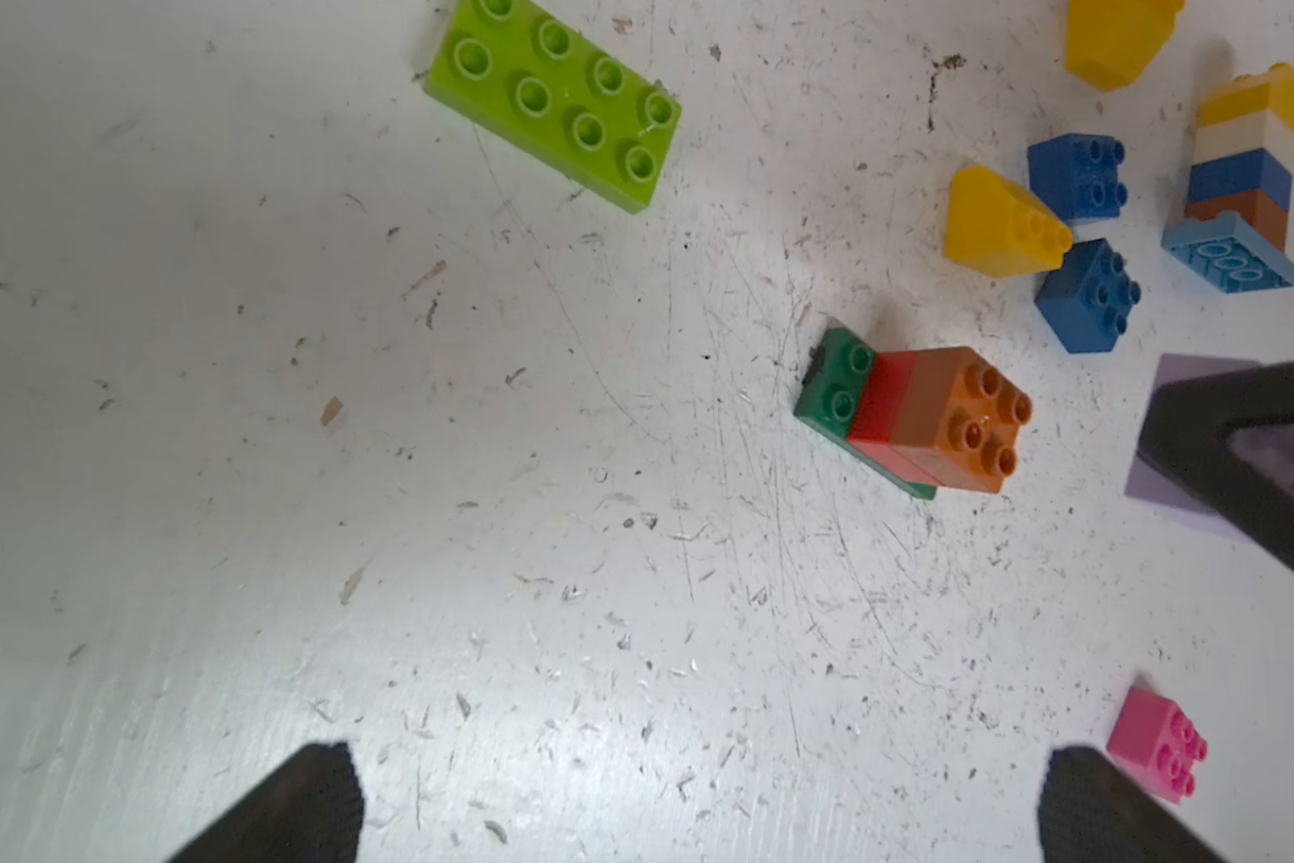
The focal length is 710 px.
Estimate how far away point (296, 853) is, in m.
0.082
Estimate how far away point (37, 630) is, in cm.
14.2
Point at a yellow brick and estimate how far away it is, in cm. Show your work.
Pixel: (1003, 238)
Edges: (950, 204), (1062, 262)
Size in pixels = sqrt((1062 - 950)^2 + (262 - 204)^2) = 126 px
Real size ≈ 4.5 cm
Depth = focal length * real size / size in pixels = 710 * 4.5 / 126 = 25.4 cm
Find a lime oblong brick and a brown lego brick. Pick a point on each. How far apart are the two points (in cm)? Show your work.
Lime oblong brick: at (523, 74), depth ≈ 18.3 cm
Brown lego brick: at (968, 411), depth ≈ 20.6 cm
Difference across the image ≈ 14.8 cm
Depth difference = 20.6 - 18.3 = 2.3 cm
Total distance = sqrt(difference across the image^2 + depth difference^2) = sqrt(14.8^2 + 2.3^2) = 15.0 cm
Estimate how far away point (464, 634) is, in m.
0.183
